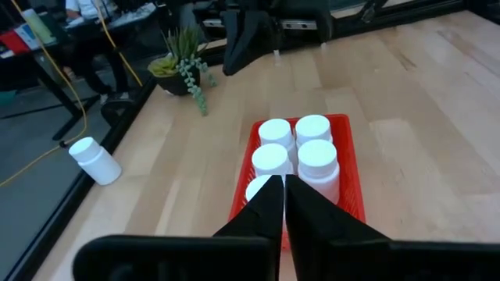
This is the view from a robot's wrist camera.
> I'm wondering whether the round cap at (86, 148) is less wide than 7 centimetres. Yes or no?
yes
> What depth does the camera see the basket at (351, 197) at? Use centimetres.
23.2 centimetres
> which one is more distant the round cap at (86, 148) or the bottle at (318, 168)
the round cap
